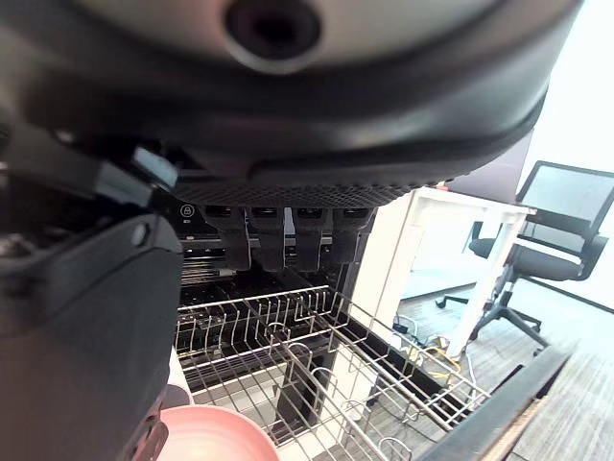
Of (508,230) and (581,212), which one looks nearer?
(508,230)

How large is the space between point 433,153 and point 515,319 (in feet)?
7.226

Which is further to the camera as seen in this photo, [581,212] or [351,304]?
[581,212]

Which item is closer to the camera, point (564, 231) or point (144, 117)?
point (144, 117)

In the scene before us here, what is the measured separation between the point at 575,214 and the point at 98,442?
2.437 metres

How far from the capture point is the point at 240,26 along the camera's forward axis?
0.040m

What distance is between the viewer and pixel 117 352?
61 millimetres

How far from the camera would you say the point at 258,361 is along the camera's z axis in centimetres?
57.4

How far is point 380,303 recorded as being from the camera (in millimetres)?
812

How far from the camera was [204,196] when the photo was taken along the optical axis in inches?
3.14

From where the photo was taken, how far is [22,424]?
0.159ft

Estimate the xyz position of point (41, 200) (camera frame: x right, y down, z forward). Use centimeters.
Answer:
(-4.4, -0.7, 4.9)

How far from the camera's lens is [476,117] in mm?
55

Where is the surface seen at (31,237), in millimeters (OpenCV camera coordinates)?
(-44, -1, 46)

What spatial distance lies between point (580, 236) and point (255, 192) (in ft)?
7.240

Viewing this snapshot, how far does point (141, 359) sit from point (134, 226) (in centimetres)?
3.1

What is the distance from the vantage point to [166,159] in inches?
2.42

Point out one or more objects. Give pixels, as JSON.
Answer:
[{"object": "pink plate", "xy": [216, 435]}]
